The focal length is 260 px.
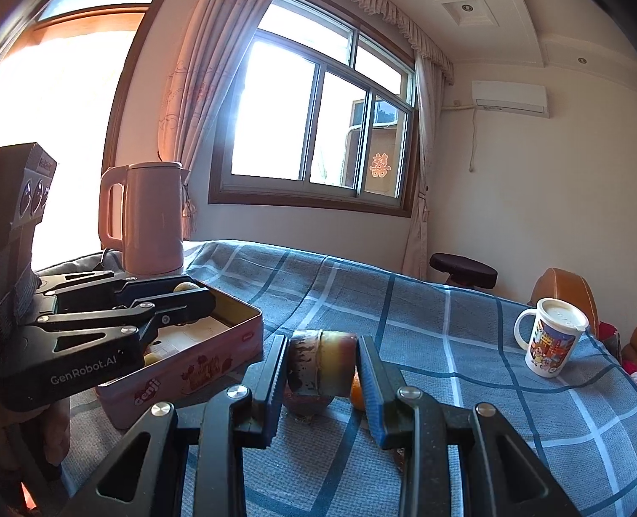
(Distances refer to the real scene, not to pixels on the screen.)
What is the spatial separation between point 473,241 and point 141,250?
249.3 cm

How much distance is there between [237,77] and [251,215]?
76.7 centimetres

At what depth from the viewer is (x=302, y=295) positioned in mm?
425

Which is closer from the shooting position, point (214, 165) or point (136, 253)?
point (136, 253)

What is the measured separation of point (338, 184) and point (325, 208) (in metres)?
0.30

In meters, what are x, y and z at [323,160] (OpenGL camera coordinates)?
(0.030, 0.669, -1.676)

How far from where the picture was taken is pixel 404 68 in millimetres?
1887

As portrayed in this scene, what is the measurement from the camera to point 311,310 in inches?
15.09

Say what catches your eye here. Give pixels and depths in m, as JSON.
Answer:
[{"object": "pink tin", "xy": [192, 365], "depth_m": 0.194}]

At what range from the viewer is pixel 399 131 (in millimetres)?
2127

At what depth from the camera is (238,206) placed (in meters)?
1.26

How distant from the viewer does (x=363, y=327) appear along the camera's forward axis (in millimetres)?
363

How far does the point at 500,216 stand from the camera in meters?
1.90

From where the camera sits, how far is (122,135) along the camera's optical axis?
786mm

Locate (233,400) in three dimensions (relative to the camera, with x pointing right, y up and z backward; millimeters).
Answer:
(-27, -45, -70)

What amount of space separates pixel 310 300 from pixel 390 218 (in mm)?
1897

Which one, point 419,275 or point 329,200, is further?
point 419,275

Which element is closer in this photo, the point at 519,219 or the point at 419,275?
the point at 519,219
